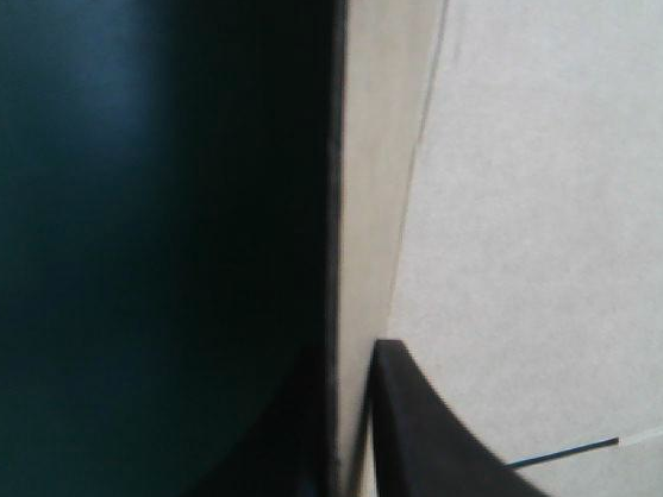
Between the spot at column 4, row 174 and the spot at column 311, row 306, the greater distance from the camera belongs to the spot at column 311, row 306.
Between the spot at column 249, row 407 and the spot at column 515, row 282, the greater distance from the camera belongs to the spot at column 515, row 282.
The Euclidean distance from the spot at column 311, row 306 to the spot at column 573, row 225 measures 4 inches.
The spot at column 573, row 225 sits 8 inches from the camera.
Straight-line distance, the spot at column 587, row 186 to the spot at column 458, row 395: 3 inches.
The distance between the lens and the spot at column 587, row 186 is 7 inches.
